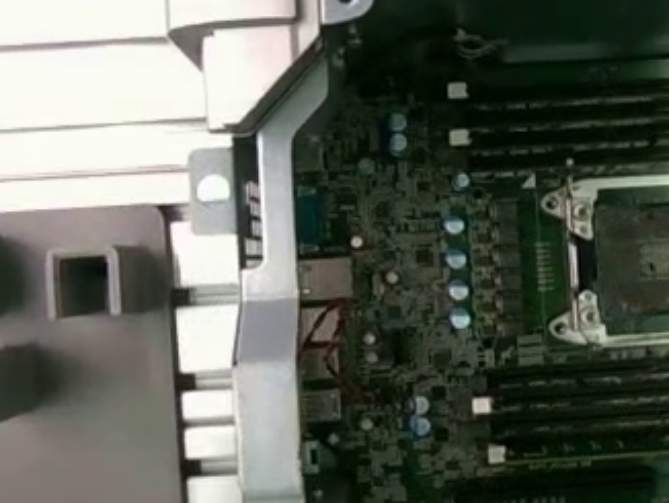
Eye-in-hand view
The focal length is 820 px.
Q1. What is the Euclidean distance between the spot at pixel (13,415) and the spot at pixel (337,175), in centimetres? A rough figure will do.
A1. It's about 17cm.

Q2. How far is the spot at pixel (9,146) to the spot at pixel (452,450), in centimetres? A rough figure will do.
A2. About 25cm apart.

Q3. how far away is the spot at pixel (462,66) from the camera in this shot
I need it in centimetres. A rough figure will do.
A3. Around 35cm.

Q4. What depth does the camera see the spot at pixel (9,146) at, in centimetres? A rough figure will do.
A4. Around 39cm.

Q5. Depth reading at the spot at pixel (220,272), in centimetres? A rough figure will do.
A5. Roughly 38cm.

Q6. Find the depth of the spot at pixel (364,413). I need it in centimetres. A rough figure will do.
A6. Looks like 36cm.

